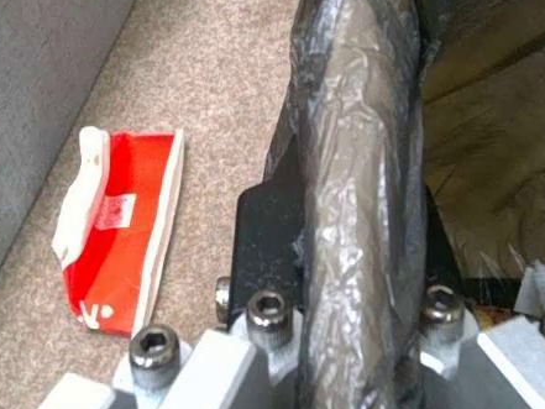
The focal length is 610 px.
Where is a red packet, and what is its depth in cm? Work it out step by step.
Location: (111, 241)
Endpoints: (61, 213), (169, 237)
Apparent size = sqrt((169 - 61)**2 + (237 - 213)**2) = 111 px
Real size ~ 9.8 cm
Distance = focal length * real size / apparent size = 610 * 9.8 / 111 = 53.9 cm
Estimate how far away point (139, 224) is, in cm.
54.2
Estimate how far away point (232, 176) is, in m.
0.577
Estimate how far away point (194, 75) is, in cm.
65.1
